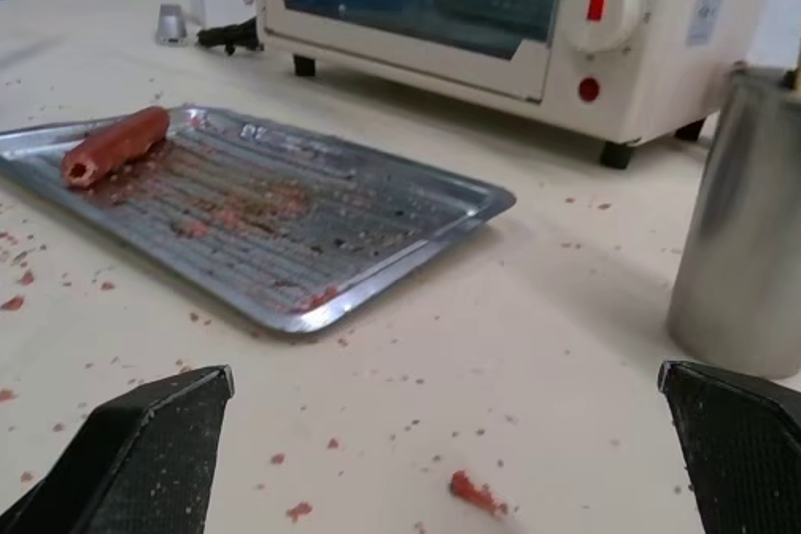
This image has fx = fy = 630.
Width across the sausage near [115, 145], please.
2.1 centimeters
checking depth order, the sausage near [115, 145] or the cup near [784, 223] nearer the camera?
the cup
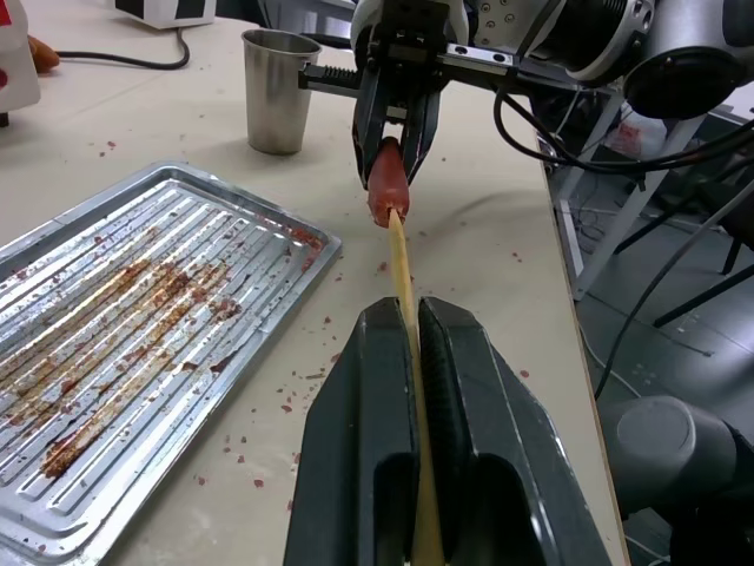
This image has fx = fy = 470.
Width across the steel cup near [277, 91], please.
5.2 centimeters
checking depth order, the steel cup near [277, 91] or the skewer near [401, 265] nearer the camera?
the skewer
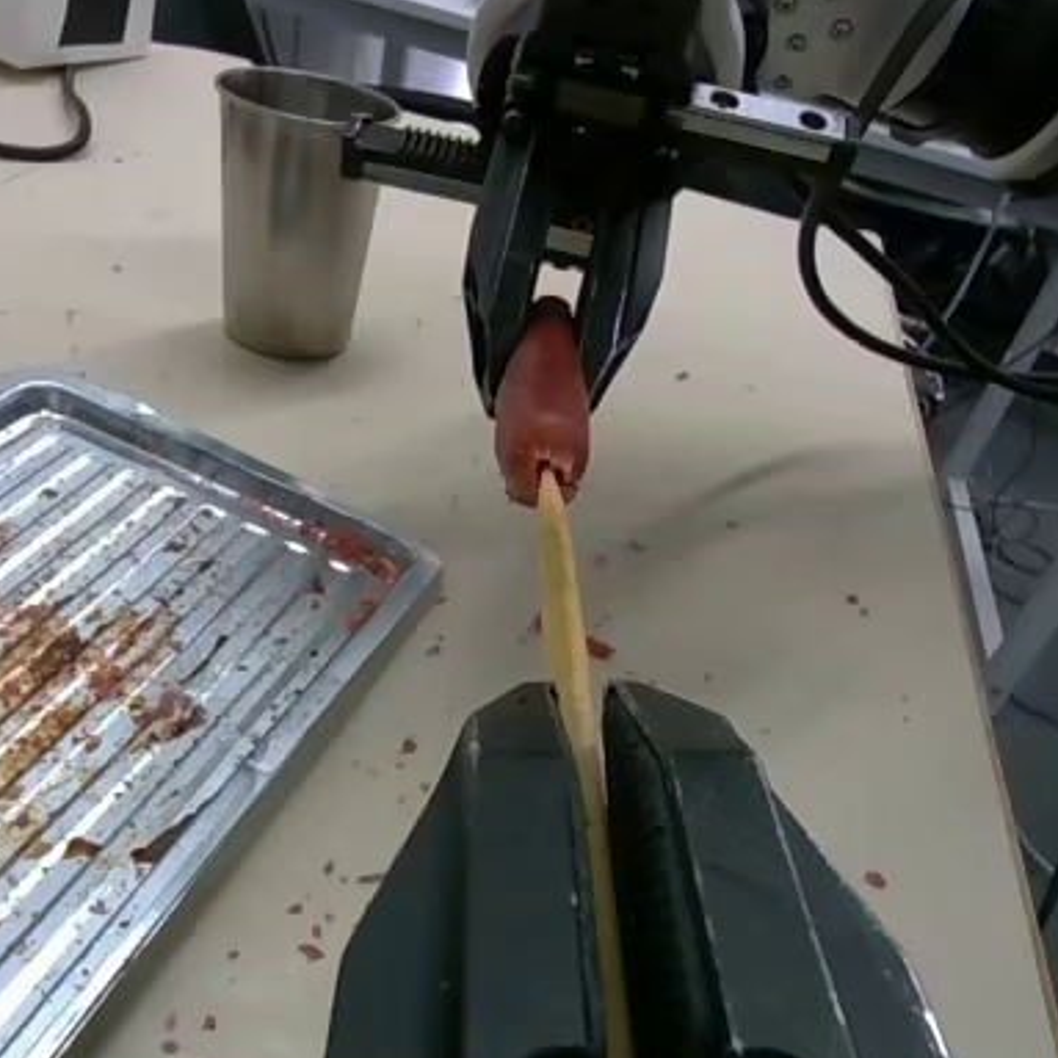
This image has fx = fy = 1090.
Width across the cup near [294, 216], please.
5.2 centimeters
